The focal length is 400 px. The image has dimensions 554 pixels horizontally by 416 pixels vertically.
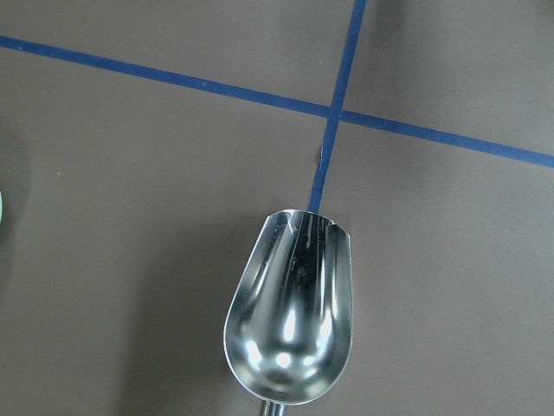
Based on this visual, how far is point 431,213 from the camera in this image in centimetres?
34.3

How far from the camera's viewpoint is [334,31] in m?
0.35

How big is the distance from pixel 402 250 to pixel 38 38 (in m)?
0.37

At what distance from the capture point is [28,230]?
1.148 ft

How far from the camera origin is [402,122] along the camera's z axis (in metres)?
0.35

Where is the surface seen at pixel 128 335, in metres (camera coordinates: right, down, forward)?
(-0.128, 0.110, 0.342)

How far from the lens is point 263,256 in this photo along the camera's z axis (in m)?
0.33

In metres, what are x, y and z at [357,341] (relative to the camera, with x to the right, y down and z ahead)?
(0.067, 0.114, 0.338)

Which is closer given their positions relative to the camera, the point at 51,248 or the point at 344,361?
the point at 344,361

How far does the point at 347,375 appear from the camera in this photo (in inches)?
13.28

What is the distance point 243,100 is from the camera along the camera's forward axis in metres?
0.35

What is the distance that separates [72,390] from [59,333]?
5.0 centimetres

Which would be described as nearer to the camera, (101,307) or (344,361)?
(344,361)

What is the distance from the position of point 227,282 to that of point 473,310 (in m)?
0.21

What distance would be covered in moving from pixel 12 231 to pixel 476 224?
1.321ft

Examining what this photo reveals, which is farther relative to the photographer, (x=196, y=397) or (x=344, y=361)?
(x=196, y=397)

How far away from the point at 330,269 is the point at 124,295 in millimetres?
178

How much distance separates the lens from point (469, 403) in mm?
334

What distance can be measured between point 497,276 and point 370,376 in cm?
13.7

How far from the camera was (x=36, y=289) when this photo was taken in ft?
1.14

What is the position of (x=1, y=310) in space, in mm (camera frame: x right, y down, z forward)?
(-241, 90, 346)
